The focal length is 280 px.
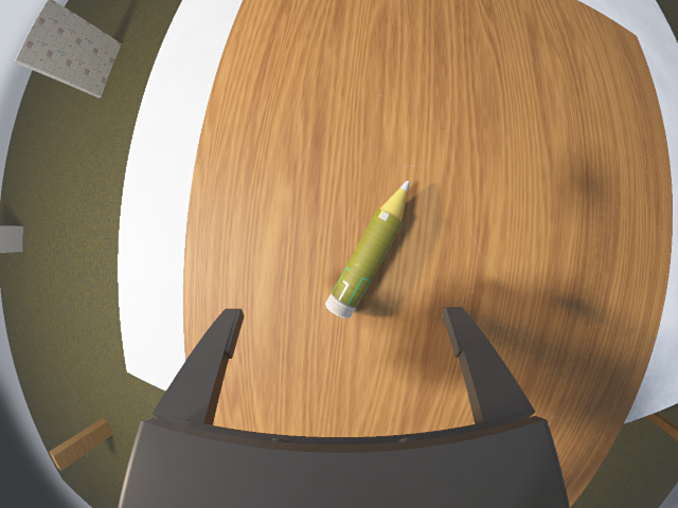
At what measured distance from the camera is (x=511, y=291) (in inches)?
6.16

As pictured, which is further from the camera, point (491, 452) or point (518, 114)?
point (518, 114)

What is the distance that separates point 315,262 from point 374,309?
4.7 centimetres

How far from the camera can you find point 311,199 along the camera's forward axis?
171 mm

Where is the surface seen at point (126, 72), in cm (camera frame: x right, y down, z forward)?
(-134.0, -114.6, 113.5)

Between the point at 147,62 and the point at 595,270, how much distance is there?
1.998m

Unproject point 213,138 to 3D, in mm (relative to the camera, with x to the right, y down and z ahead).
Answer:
(-92, -85, 178)

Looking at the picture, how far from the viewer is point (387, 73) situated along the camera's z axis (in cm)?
15.9

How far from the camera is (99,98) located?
3.866 feet

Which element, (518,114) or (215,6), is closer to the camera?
(518,114)

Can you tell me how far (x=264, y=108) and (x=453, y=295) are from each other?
0.582 feet

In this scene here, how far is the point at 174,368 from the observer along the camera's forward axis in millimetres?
195

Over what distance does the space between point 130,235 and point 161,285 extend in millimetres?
56

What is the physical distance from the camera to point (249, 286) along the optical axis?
0.180 m

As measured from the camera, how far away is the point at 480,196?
0.513ft

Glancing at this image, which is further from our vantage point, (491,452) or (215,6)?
(215,6)

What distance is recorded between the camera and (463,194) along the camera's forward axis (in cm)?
15.8
